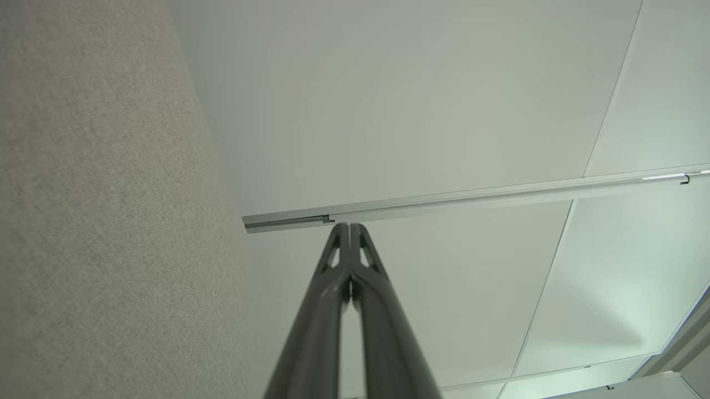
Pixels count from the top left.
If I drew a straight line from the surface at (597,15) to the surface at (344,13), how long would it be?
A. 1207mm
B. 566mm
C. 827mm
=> B. 566mm
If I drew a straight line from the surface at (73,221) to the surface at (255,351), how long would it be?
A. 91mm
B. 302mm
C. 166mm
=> B. 302mm
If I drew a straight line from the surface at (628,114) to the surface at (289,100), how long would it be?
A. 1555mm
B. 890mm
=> B. 890mm
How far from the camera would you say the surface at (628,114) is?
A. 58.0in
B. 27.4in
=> B. 27.4in
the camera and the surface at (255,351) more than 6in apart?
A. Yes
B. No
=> A. Yes
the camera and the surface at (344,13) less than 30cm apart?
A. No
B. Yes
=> A. No
